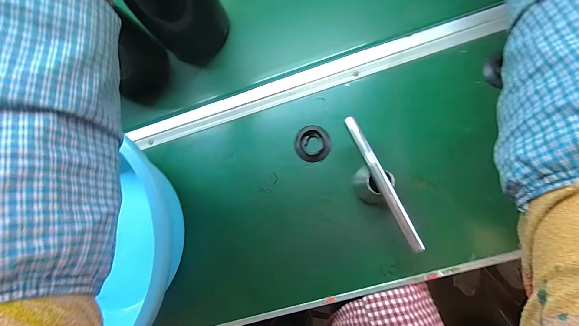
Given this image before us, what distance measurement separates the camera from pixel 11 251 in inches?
5.17

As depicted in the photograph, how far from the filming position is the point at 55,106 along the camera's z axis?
0.171m

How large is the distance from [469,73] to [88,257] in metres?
0.514

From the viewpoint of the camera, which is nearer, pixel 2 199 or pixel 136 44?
pixel 2 199

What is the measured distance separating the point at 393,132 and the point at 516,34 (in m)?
0.205

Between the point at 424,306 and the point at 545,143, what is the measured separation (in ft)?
1.025

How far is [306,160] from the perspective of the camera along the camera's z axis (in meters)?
0.435

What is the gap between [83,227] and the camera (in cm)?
16.4

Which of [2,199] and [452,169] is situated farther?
[452,169]

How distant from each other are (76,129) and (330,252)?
37.7cm

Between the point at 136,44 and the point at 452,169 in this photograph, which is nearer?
the point at 452,169

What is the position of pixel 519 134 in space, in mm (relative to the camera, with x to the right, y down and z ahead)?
(176, -22, 198)

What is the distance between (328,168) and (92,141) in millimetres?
318

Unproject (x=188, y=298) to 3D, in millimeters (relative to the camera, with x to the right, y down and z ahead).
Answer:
(-199, 268, 511)

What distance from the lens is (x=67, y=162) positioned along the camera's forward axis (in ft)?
0.558

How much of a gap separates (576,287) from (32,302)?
0.957ft

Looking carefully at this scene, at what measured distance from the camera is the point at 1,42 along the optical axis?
16.4 centimetres

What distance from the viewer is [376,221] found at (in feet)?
1.333

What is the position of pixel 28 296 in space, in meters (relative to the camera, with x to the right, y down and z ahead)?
(-0.138, 0.070, 0.137)

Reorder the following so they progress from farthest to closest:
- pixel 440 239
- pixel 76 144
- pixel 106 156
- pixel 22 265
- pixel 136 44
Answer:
pixel 136 44 → pixel 440 239 → pixel 106 156 → pixel 76 144 → pixel 22 265

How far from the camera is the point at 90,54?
192 mm

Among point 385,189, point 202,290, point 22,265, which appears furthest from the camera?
point 202,290

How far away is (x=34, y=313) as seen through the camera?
0.443ft
